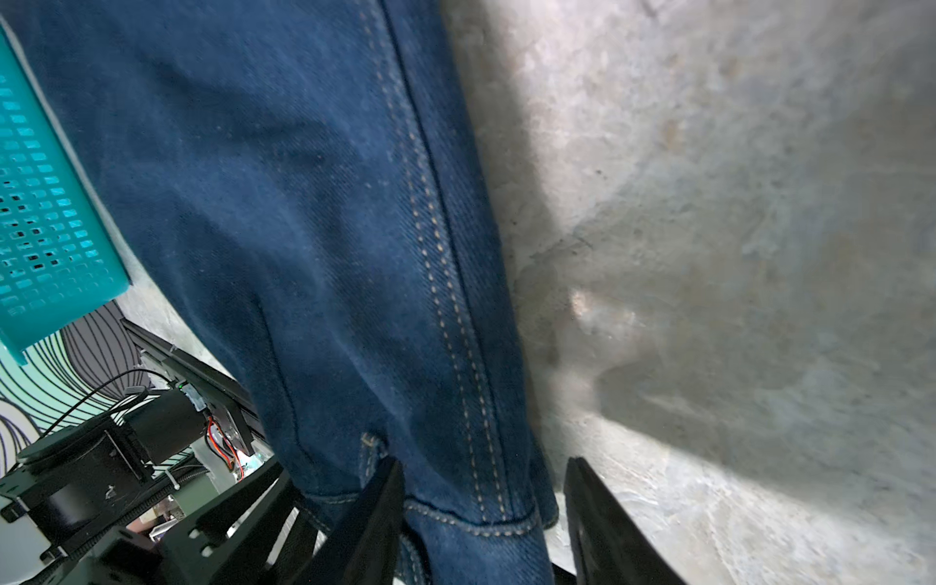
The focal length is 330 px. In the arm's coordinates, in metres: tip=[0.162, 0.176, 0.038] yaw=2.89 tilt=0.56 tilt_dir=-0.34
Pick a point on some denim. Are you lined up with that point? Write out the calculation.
Denim: at (268, 128)
Where the gripper would land: (486, 456)
Offset right in the picture ~ -0.070 m
Offset up in the picture ~ 0.086 m
Picture right, in the arm's axes = (cos(yaw), sin(yaw)) = (cos(2.89), sin(2.89)) = (-0.969, 0.249)
Picture up, in the arm's axes = (-sin(yaw), cos(yaw)) = (-0.249, -0.969)
Move = offset right * picture right + offset up * picture up = -0.070 * (-0.969, 0.249) + 0.086 * (-0.249, -0.969) = (0.046, -0.101) m
Goal = tip + move = (0.162, 0.176) + (0.046, -0.101) = (0.208, 0.075) m
Length of the move = sqrt(0.046**2 + (-0.101)**2) = 0.111 m
Lined up (within 0.02 m)? 0.111 >= 0.02, so no
